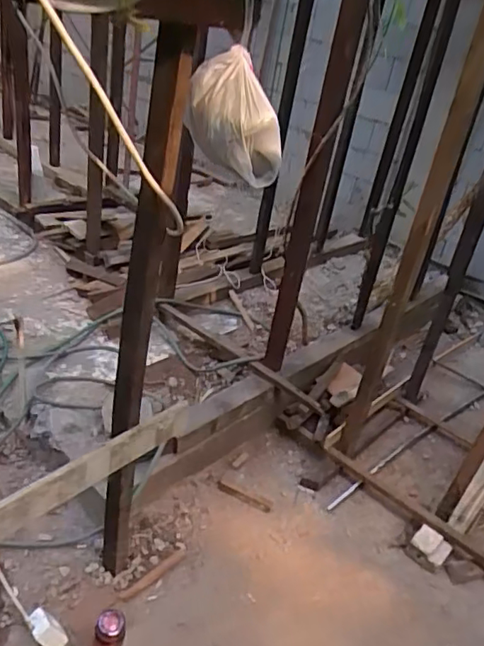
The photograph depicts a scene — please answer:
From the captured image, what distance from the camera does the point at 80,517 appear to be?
1.790m

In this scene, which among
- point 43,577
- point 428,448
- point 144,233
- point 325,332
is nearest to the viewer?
point 144,233

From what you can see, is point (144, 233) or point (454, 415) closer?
point (144, 233)

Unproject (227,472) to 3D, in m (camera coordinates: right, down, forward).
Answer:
(-0.054, 0.554, 2.095)

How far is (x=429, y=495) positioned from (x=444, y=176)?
1.237 metres

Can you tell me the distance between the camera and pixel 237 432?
209.9 cm

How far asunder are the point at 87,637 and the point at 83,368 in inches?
37.84

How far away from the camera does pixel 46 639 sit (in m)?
1.427

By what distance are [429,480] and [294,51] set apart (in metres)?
2.009

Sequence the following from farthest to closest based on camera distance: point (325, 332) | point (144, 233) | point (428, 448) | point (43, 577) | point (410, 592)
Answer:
point (325, 332)
point (428, 448)
point (410, 592)
point (43, 577)
point (144, 233)

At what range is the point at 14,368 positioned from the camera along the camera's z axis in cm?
211.8

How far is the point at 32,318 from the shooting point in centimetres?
233.3

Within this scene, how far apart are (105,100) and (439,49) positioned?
2026 mm

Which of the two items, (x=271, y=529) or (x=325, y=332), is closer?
(x=271, y=529)

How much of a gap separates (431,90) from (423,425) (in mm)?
1448

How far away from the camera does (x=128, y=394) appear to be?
4.773 feet

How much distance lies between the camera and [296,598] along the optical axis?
1.751 meters

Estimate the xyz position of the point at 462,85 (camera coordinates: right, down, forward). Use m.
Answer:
(0.611, -0.659, 1.567)

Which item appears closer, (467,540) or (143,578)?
(143,578)

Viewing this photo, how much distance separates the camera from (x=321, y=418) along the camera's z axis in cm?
229.6

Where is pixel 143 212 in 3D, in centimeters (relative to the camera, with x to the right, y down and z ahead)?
(-18.7, -20.9, 106.4)

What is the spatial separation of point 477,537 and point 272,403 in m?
0.871

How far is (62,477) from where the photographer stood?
4.247 feet
